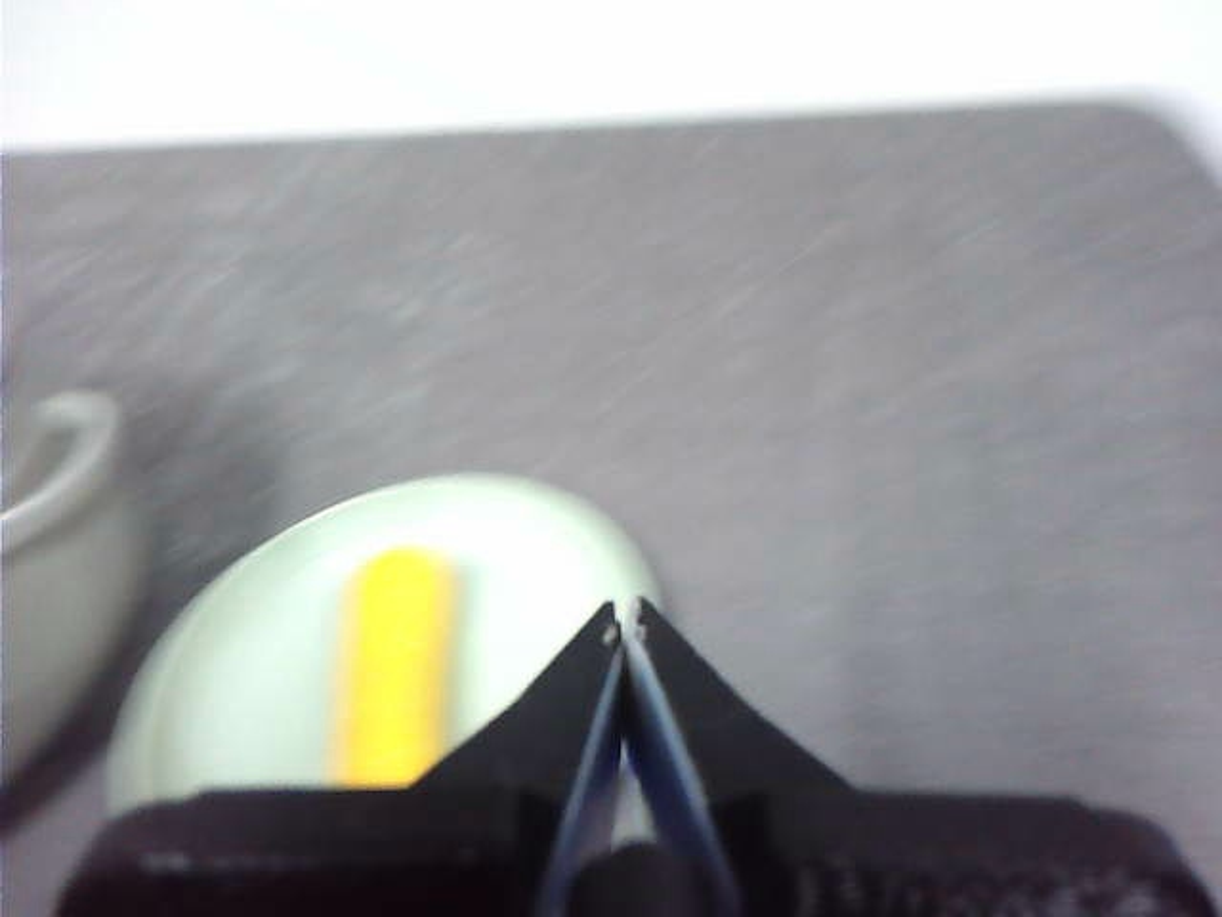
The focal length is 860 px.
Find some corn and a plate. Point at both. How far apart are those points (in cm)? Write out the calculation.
Corn: pixel (396, 661), depth ~ 32.3 cm
Plate: pixel (251, 652), depth ~ 36.8 cm
Gap across the image ~ 7.4 cm
Depth gap = 36.8 - 32.3 = 4.5 cm
Total distance = sqrt(gap across the image**2 + depth gap**2) = sqrt(7.4**2 + 4.5**2) = 8.7 cm
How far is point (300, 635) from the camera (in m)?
0.376
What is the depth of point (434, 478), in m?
0.448
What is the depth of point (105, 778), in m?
0.337
